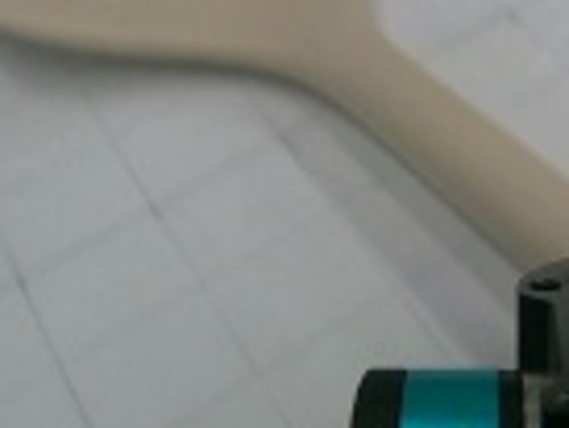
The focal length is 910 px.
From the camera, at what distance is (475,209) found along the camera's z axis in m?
0.141

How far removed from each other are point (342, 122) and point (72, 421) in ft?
0.212

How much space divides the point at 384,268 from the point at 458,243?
1.2cm

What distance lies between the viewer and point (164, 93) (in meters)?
0.175

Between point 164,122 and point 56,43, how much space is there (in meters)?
0.027

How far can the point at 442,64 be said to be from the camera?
0.161 metres

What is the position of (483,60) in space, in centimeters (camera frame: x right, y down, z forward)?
(3.5, -2.7, 16.0)

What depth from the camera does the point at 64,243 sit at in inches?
6.31

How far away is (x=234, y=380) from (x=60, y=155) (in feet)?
0.194

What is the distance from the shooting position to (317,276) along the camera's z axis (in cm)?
14.2

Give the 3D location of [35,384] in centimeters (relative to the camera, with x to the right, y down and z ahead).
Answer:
(-3.6, 2.6, 14.5)

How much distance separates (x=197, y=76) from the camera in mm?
176

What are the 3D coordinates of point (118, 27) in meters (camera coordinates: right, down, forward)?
(-0.029, -0.034, 0.181)

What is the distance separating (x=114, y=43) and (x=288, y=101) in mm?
36

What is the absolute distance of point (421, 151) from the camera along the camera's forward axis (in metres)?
0.151

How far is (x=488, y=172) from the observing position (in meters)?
0.144

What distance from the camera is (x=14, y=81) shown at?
0.616 feet

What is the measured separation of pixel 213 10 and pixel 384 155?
49 mm
